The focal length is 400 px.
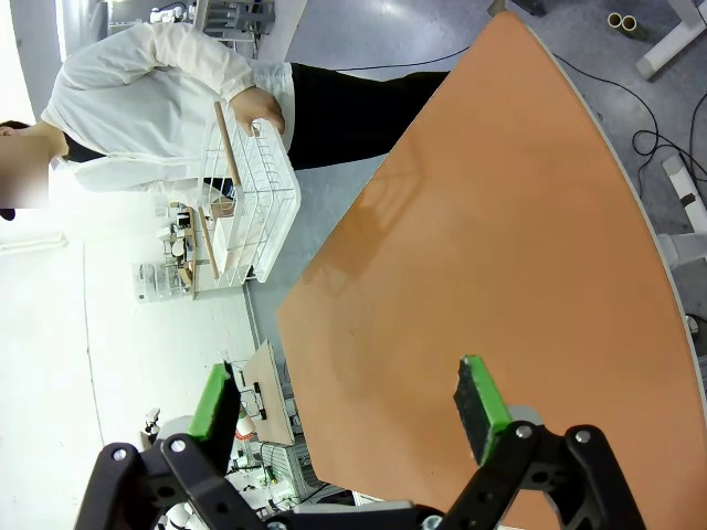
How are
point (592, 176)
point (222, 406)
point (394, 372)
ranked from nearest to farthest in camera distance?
point (222, 406) < point (592, 176) < point (394, 372)

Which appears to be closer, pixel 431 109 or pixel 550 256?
pixel 550 256

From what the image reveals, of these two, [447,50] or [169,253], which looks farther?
[169,253]

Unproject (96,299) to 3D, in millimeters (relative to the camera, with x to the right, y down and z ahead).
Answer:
(-2439, 255, 3241)

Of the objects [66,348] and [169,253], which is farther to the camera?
[169,253]

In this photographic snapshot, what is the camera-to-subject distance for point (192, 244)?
3.470 m

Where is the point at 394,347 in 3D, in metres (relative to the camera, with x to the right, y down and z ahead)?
(0.071, 0.130, 0.690)

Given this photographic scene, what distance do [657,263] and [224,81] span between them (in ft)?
2.277

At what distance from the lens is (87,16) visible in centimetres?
192.0

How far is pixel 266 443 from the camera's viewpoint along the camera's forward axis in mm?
2045

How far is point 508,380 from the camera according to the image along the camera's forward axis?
45.2cm

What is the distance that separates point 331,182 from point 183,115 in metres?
1.818

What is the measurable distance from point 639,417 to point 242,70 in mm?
768

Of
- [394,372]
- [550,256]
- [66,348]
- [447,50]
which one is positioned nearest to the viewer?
[550,256]

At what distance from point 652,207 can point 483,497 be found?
113.9 centimetres

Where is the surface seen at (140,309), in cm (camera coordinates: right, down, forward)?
(-201.9, 34.9, 340.9)

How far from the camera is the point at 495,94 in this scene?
0.423 meters

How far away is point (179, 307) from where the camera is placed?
142.23 inches

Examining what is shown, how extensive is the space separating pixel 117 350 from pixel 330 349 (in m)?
3.053

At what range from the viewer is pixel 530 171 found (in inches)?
15.60

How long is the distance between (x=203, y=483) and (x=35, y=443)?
3828 mm

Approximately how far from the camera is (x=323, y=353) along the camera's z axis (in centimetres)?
102.9

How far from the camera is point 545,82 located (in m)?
0.356
